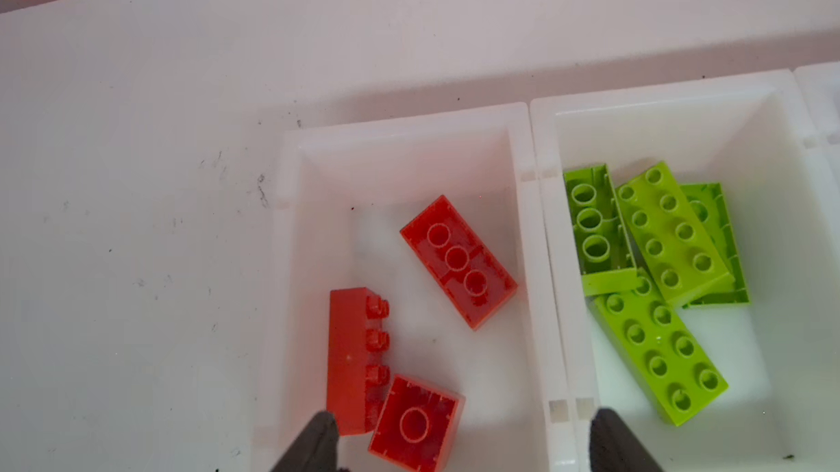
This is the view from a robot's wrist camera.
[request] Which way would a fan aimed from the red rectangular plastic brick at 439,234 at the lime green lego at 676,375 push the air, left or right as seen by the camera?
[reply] Right
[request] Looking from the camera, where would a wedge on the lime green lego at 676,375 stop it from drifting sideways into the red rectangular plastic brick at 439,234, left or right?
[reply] Left
